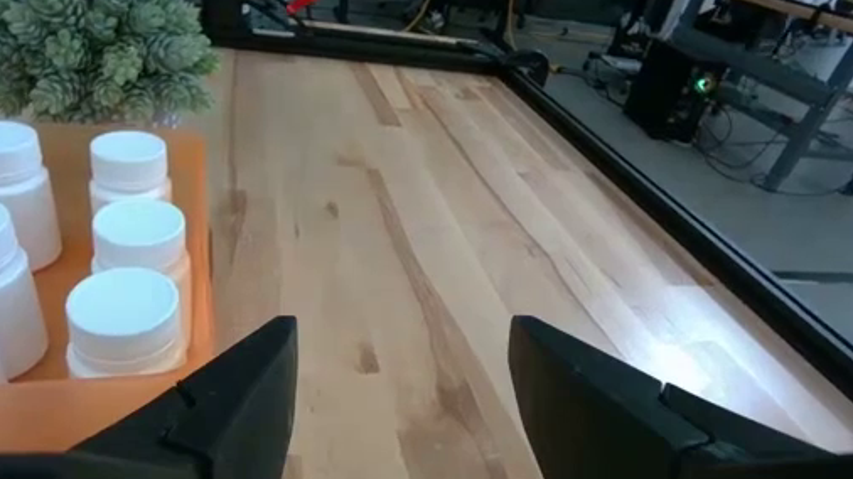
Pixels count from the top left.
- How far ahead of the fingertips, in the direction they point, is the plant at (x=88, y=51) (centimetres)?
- Estimated 23.8 centimetres.
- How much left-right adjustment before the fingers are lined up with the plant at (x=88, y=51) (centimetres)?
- Best guess: 16.9 centimetres left.
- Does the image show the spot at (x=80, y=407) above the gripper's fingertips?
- No.
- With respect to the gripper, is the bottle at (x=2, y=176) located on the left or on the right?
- From what I can see, left.
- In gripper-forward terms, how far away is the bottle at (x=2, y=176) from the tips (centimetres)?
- 15.9 centimetres from the fingertips.
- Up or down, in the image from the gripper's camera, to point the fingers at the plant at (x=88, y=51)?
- It's up.
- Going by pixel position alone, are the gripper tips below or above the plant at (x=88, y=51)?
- In the photo, the gripper tips are below the plant at (x=88, y=51).
